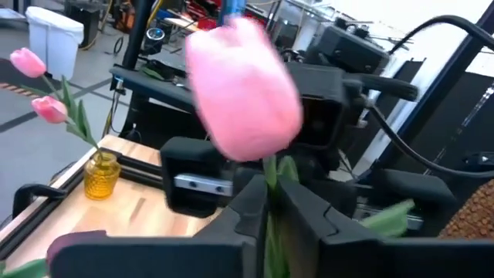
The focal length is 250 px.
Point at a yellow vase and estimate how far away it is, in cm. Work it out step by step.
Pixel: (102, 169)
Opposite edges: (100, 199), (104, 152)
Span in the image = sqrt((104 - 100)**2 + (199 - 152)**2) = 47 px
Real span ~ 11.1 cm
Distance = focal length * real span / span in the image = 250 * 11.1 / 47 = 59.0 cm
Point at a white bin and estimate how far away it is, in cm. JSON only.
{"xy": [55, 31], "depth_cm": 246.2}
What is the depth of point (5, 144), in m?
1.683
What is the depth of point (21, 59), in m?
0.407
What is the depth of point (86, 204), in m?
0.548
